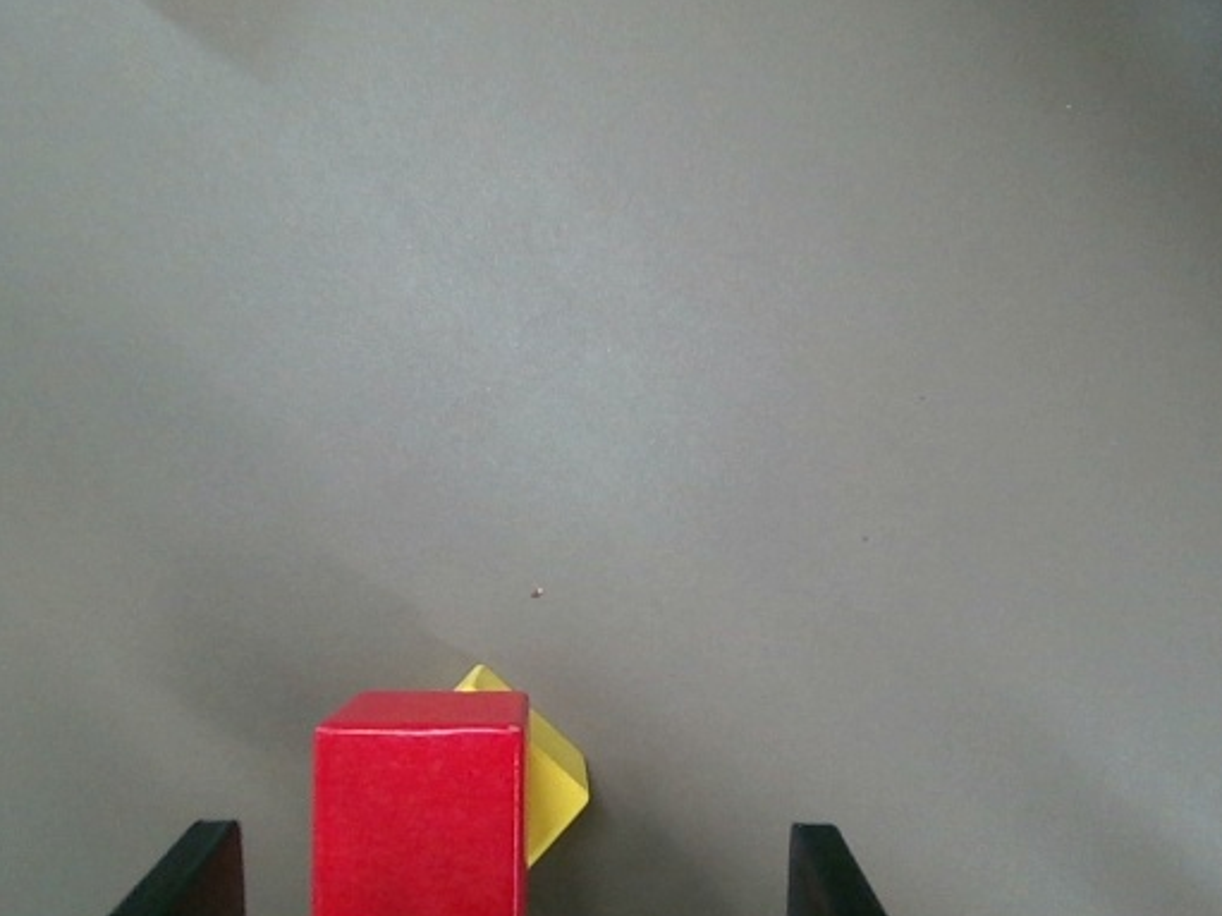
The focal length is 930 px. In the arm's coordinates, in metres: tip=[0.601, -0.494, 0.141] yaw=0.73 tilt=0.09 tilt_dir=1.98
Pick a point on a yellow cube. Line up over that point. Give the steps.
Yellow cube: at (560, 776)
Going straight down, the gripper lands at: (526, 761)
Gap right in the picture ≈ 0.008 m
Gap up in the picture ≈ -0.019 m
Picture right, in the arm's axes = (cos(yaw), sin(yaw)) = (cos(0.73), sin(0.73)) = (0.745, 0.667)
Picture up, in the arm's axes = (-sin(yaw), cos(yaw)) = (-0.667, 0.745)
Move = gap right · picture right + gap up · picture up = 0.008 · (0.745, 0.667) + (-0.019) · (-0.667, 0.745) = (0.019, -0.009) m
Goal = tip + move = (0.601, -0.494) + (0.019, -0.009) = (0.620, -0.503) m
Distance to move = √(0.019² + (-0.009)²) = 0.021 m
Already lined up (within 0.02 m)? 0.021 ≥ 0.02, so no
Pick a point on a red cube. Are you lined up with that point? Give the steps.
Red cube: at (419, 814)
Going straight down, the gripper lands at: (526, 761)
Gap right in the picture ≈ -0.025 m
Gap up in the picture ≈ -0.011 m
Picture right, in the arm's axes = (cos(yaw), sin(yaw)) = (cos(0.73), sin(0.73)) = (0.745, 0.667)
Picture up, in the arm's axes = (-sin(yaw), cos(yaw)) = (-0.667, 0.745)
Move = gap right · picture right + gap up · picture up = -0.025 · (0.745, 0.667) + (-0.011) · (-0.667, 0.745) = (-0.011, -0.025) m
Goal = tip + move = (0.601, -0.494) + (-0.011, -0.025) = (0.590, -0.519) m
Distance to move = √((-0.011)² + (-0.025)²) = 0.027 m
Lined up (within 0.02 m)? 0.027 ≥ 0.02, so no
